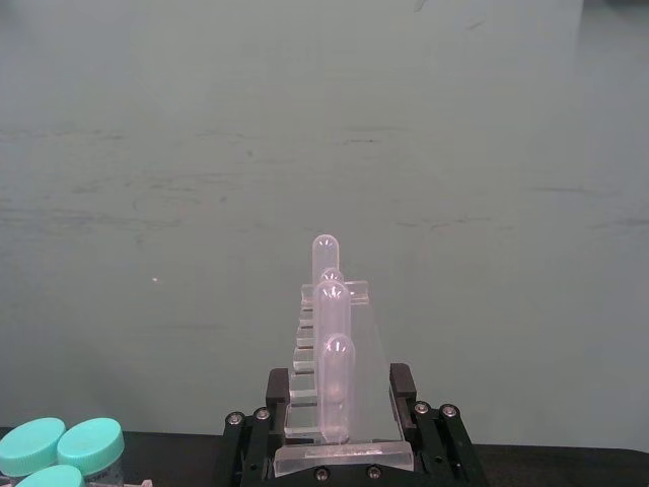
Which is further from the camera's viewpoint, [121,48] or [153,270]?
[153,270]

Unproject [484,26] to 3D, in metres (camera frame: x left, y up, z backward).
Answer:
(-0.210, 0.284, -0.515)

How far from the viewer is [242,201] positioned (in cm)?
60.3

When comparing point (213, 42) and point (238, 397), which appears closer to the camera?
point (213, 42)

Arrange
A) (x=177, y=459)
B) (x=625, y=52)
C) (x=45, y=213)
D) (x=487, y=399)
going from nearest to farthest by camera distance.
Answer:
(x=177, y=459), (x=625, y=52), (x=45, y=213), (x=487, y=399)

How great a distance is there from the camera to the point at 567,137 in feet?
1.790

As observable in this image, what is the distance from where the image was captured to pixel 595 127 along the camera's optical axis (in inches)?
21.28

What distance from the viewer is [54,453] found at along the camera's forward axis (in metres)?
0.236

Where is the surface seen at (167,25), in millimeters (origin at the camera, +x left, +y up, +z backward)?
(210, 296, -536)

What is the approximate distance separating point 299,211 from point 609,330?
20.70 inches

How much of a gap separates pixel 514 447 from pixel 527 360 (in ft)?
1.025

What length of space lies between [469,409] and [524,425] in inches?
4.12

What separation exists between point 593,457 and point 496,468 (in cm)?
9.4

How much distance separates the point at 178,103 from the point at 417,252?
1.340 ft

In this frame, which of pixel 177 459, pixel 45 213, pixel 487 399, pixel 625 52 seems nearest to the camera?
pixel 177 459

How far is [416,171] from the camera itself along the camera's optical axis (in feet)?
1.862

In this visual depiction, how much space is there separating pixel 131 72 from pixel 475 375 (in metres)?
0.712

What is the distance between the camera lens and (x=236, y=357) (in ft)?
2.274

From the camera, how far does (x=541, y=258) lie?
0.594 m

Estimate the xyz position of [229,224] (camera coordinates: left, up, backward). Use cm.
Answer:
(14.4, 3.1, -61.7)

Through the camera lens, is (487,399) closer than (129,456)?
No

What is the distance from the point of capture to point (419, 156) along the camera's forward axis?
562mm

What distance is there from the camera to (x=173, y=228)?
2.053 ft
